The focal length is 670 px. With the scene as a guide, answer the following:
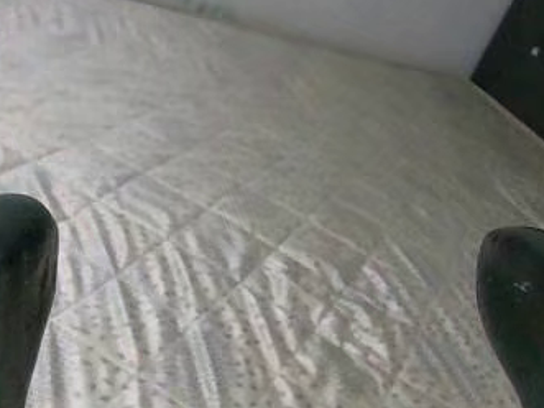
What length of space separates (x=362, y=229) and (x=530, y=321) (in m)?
0.84

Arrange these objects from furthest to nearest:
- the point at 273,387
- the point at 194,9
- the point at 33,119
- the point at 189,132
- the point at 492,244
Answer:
the point at 194,9, the point at 189,132, the point at 33,119, the point at 273,387, the point at 492,244

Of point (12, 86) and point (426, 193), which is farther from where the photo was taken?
point (426, 193)

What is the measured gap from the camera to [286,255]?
0.80 meters

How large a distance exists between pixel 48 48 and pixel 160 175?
343mm

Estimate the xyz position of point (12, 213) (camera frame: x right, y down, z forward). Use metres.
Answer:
(-0.035, 0.001, 0.087)

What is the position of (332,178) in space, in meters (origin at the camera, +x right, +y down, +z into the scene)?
(0.090, -0.038, 1.015)

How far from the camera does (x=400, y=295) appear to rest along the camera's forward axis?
32.35 inches

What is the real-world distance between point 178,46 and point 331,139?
34.3 centimetres

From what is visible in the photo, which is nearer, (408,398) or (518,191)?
(408,398)

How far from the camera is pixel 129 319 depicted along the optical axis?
24.23 inches

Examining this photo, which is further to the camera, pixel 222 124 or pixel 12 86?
pixel 222 124

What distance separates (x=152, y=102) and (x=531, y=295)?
0.95 metres

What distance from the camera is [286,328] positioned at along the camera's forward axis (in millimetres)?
692

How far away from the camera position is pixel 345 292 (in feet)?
2.57

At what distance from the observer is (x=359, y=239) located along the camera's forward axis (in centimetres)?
89.8

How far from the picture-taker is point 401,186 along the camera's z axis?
1089mm

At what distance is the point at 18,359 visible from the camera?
0.273ft

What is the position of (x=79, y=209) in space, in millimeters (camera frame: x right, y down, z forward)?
(-211, 6, 722)

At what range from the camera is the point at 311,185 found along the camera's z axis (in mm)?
973

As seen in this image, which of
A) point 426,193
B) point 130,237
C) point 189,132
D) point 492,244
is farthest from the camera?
point 426,193

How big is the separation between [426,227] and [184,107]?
1.338ft

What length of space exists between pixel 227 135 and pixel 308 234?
23.4 centimetres
